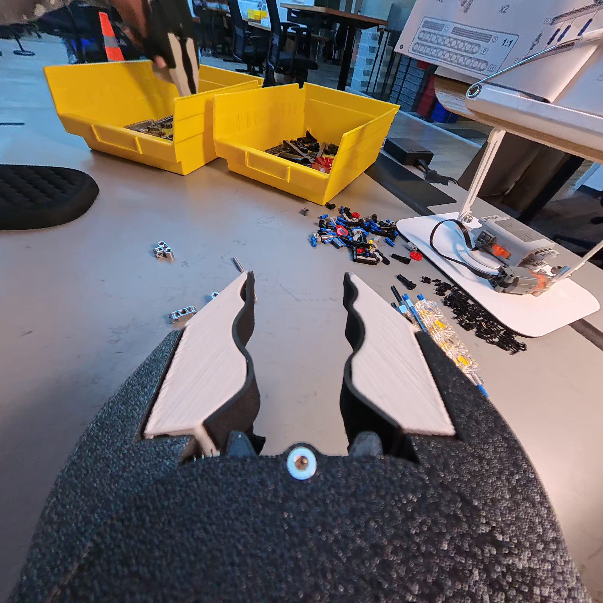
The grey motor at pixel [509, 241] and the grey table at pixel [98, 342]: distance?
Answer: about 44.3cm
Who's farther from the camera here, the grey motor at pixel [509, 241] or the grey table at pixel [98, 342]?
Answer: the grey motor
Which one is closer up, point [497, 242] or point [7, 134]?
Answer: point [497, 242]
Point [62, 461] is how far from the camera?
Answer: about 14.9cm
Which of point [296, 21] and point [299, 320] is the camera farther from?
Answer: point [296, 21]
